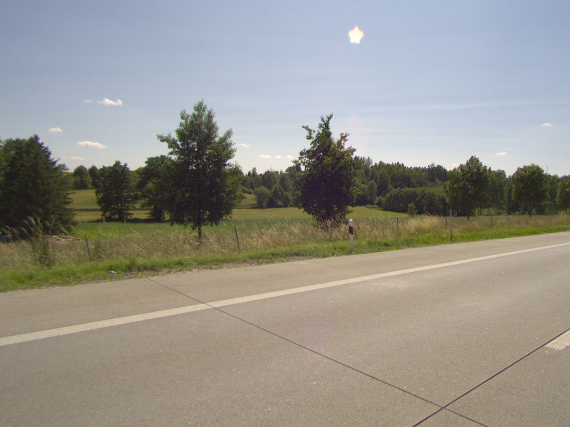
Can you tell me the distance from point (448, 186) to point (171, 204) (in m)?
34.7

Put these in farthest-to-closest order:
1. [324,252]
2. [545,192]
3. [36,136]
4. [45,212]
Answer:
[36,136], [45,212], [545,192], [324,252]

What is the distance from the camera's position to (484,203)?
42.4 meters

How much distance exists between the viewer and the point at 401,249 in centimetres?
1345

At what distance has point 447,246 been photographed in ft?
46.4

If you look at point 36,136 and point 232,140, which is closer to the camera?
point 232,140

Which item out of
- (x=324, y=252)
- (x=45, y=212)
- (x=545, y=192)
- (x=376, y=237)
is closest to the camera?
(x=324, y=252)

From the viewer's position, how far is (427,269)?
9.09 meters

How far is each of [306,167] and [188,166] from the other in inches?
380

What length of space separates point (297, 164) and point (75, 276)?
22492 mm

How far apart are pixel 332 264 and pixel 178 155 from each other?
1549 centimetres

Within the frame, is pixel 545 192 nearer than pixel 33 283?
No

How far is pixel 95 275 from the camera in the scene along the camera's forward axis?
8.43 m

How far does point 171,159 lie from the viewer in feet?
73.8

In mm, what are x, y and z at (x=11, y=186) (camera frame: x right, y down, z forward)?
(-43217, -4188, 63943)

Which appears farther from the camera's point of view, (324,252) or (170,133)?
(170,133)

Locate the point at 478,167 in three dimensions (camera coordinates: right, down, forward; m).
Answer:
(21.33, -4.86, 41.68)

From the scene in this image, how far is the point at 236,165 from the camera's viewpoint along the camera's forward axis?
2407cm

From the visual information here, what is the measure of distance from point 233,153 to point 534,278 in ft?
62.9

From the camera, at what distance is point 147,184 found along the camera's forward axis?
74.2ft

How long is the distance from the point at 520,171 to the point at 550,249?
45348 millimetres

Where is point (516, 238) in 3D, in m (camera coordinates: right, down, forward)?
(11.19, 1.15, 18.19)

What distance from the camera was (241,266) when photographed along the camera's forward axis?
10.2m
